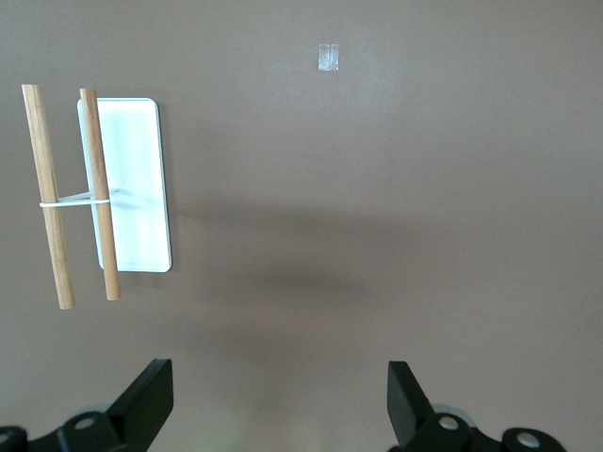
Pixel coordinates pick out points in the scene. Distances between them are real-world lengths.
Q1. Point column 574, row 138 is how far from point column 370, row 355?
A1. about 15.7 inches

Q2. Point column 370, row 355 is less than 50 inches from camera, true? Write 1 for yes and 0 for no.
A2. 1

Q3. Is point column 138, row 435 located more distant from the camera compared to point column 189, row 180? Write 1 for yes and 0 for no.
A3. 0

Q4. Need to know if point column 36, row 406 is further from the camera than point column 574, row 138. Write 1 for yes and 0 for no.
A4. 1

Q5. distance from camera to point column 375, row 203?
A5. about 19.4 inches

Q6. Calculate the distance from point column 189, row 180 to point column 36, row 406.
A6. about 19.0 inches

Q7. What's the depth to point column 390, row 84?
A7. about 17.9 inches

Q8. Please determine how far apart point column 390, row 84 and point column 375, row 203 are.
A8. about 6.0 inches

